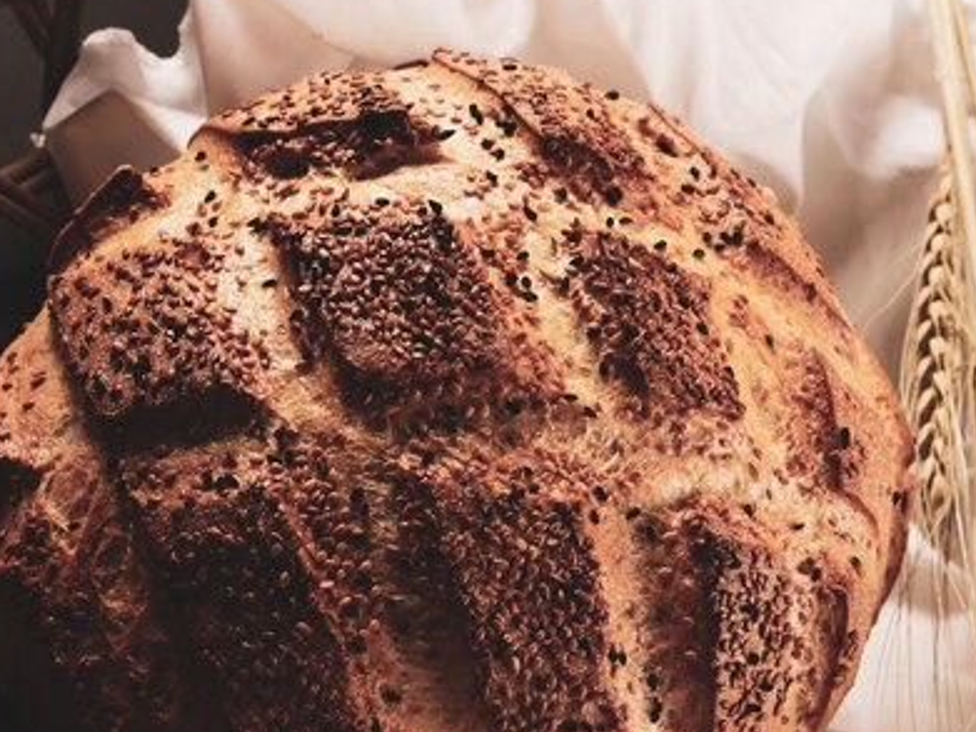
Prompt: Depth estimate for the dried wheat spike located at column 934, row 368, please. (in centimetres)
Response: I'd estimate 67.2 centimetres.

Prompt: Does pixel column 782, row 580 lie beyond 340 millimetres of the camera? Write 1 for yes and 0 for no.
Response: 1

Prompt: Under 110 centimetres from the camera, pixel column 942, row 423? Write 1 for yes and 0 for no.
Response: 1

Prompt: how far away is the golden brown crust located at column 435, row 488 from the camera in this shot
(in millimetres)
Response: Close to 580 millimetres.

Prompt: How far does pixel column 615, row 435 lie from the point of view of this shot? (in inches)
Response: 23.4 inches from the camera.

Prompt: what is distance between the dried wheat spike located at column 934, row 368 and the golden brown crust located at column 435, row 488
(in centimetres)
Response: That's roughly 14.9 centimetres.

